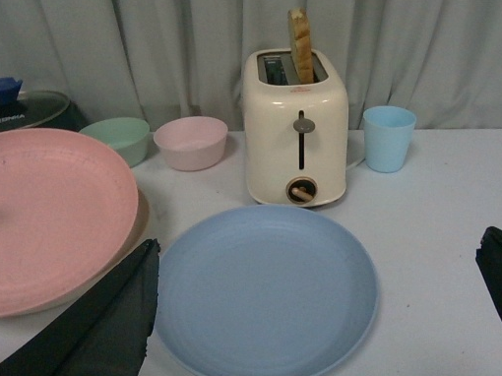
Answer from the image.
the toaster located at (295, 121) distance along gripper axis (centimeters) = 33
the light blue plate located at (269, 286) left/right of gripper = left
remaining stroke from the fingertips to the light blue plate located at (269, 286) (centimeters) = 21
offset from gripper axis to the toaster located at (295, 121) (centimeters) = 2 right / 12 down
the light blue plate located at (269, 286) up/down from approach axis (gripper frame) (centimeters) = 26 down
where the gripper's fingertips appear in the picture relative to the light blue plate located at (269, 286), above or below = above
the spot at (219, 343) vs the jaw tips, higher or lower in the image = lower
